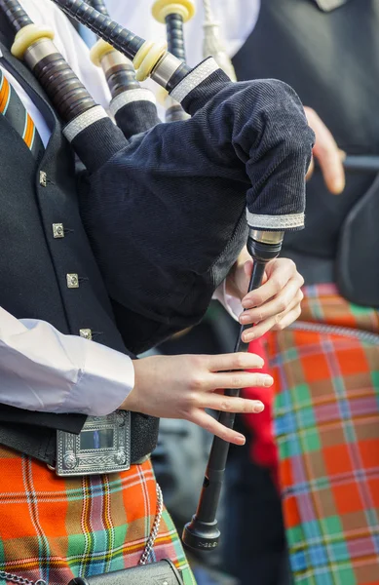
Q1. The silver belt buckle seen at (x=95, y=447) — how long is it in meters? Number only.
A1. 0.09

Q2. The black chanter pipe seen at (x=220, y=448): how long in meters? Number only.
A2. 0.35

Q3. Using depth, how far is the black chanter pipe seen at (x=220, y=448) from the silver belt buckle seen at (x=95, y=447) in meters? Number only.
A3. 0.14

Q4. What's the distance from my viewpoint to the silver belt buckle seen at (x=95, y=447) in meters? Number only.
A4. 1.40

